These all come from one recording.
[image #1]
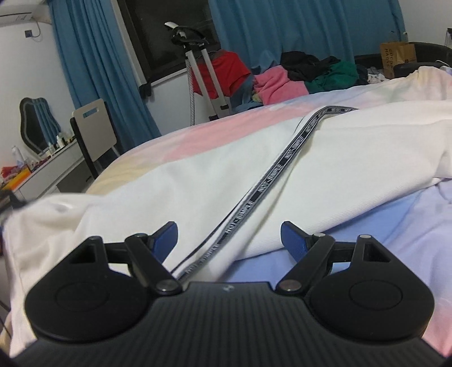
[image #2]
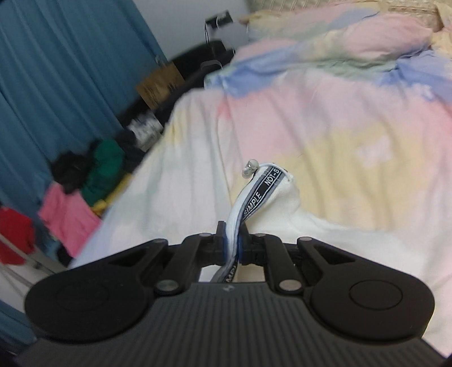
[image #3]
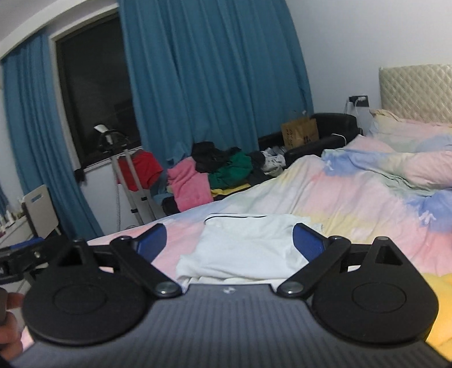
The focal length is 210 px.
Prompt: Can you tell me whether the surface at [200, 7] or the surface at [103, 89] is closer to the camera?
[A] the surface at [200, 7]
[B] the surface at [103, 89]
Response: A

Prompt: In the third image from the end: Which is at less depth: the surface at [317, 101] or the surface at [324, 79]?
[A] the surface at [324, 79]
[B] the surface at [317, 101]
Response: B

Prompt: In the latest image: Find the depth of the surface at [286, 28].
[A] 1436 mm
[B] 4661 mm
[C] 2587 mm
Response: A

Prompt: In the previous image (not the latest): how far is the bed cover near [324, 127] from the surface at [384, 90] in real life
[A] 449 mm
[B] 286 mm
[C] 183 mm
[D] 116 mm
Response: C

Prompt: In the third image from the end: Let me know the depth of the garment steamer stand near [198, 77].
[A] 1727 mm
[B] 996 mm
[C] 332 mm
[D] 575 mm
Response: B

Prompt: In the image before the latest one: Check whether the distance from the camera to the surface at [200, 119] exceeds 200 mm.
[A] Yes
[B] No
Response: A

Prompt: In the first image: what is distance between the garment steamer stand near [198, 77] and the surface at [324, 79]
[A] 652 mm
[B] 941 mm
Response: A

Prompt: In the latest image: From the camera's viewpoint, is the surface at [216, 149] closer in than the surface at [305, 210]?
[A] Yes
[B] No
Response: B

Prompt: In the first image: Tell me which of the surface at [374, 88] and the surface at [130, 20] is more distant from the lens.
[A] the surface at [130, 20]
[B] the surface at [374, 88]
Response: A

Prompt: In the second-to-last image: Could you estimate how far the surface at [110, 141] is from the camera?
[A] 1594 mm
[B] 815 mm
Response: B

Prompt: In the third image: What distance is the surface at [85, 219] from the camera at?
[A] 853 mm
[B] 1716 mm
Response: B

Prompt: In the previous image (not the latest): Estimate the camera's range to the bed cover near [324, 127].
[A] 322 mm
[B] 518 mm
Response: A

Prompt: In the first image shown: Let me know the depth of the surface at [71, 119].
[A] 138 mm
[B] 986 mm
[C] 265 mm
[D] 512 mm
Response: B

